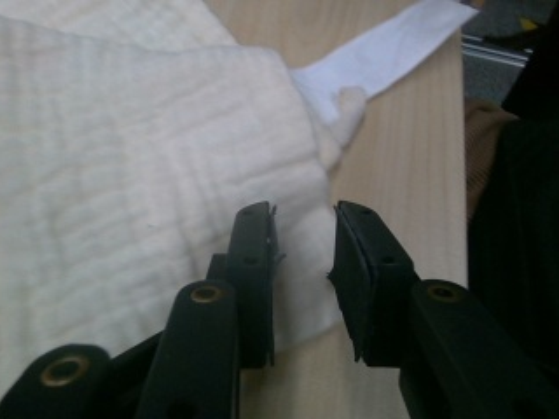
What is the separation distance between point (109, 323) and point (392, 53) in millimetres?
157

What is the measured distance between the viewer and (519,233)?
0.656ft

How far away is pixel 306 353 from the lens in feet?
0.378

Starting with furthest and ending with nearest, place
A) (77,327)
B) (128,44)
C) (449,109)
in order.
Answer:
(449,109) → (128,44) → (77,327)

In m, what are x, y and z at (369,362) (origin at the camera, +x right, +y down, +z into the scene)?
(0.018, 0.032, 0.079)

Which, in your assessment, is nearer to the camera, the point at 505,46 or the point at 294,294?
the point at 294,294

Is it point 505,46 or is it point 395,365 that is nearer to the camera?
point 395,365

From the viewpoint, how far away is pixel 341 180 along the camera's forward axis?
14.2cm

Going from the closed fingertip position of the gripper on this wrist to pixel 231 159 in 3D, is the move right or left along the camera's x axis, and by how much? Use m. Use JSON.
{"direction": "left", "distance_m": 0.022}

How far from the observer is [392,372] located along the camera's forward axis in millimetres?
116

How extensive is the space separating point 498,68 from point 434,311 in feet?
4.229

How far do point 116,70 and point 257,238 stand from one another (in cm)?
9.2

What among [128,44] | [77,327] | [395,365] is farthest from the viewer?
[128,44]

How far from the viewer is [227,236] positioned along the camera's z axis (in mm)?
106

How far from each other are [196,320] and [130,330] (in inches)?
1.72

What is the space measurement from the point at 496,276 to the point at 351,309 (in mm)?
149

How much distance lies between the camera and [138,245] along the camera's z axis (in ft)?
0.368

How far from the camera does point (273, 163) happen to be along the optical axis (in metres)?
0.133

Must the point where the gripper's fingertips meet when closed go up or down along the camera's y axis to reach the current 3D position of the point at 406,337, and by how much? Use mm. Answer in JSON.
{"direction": "down", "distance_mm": 18}

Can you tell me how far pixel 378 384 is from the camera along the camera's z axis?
0.115 m

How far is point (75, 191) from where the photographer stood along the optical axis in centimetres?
11.4

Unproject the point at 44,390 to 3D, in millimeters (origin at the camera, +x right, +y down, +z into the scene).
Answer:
(-32, 25, 51)

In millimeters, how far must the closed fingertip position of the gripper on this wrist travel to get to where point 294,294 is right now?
21

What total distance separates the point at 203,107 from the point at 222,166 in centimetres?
2.4

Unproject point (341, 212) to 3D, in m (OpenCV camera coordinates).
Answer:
(0.016, 0.001, 0.098)

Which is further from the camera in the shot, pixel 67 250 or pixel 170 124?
pixel 170 124

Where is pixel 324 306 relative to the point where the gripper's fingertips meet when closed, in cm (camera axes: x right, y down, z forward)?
(0.8, 2.4, 0.8)
